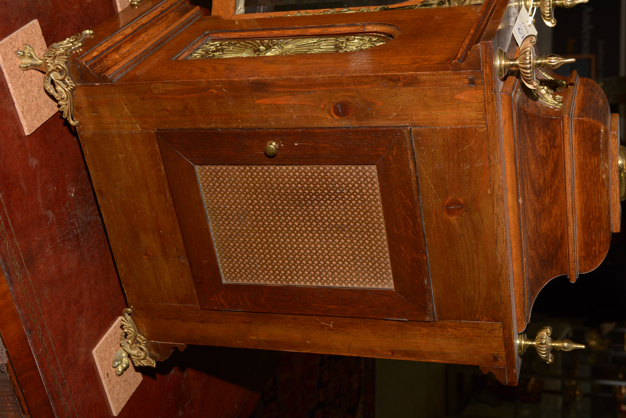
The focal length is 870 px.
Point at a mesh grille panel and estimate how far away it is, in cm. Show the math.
Location: (297, 223)
Opposite edges: (205, 207), (385, 240)
Apparent size = √((385 - 205)² + (240 - 207)²) = 183 px
Real size ≈ 17.6 cm
Depth = focal length · real size / apparent size = 870 · 17.6 / 183 = 83.7 cm
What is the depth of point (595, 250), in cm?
85.1
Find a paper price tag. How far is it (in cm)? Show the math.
Location: (523, 26)
Opposite edges: (520, 44), (525, 7)
Apparent size = √((525 - 520)² + (44 - 7)²) = 37 px
Real size ≈ 3.7 cm
Depth = focal length · real size / apparent size = 870 · 3.7 / 37 = 87.0 cm
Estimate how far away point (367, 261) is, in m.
0.83
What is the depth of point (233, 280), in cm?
88.0
